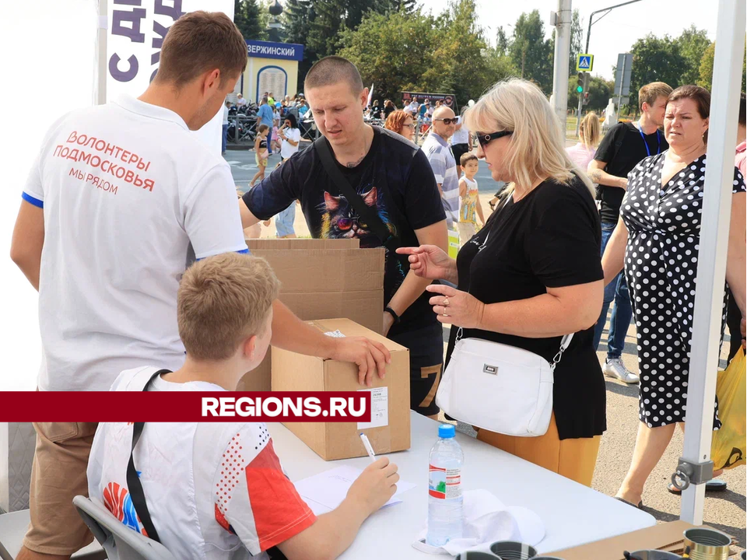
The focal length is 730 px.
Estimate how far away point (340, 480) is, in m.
1.563
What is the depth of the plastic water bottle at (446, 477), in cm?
130.6
